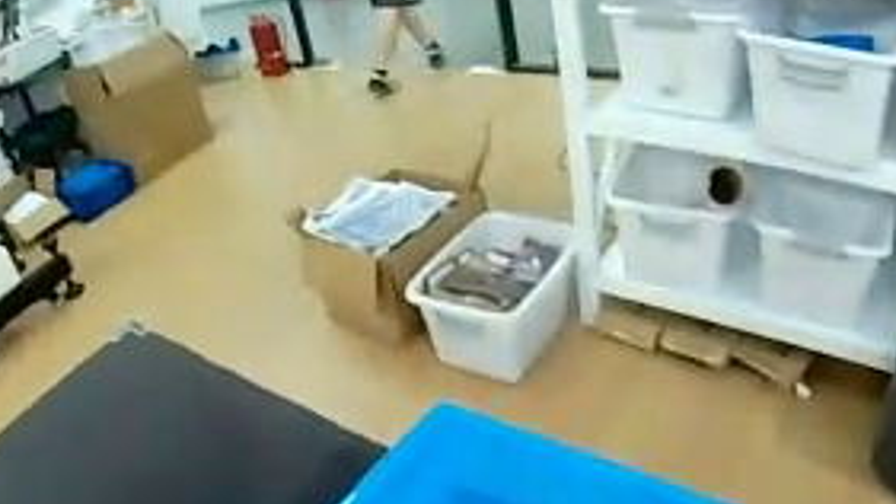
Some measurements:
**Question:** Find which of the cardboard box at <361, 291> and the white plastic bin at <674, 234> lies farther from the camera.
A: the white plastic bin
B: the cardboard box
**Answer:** B: the cardboard box

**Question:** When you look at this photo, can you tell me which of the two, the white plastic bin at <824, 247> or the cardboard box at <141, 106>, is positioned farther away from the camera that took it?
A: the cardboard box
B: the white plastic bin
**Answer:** A: the cardboard box

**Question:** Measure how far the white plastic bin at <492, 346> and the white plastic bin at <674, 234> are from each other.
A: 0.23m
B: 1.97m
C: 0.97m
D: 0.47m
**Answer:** D: 0.47m

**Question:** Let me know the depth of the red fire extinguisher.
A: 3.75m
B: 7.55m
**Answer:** A: 3.75m

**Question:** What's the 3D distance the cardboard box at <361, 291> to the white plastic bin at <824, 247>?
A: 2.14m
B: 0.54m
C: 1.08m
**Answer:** C: 1.08m

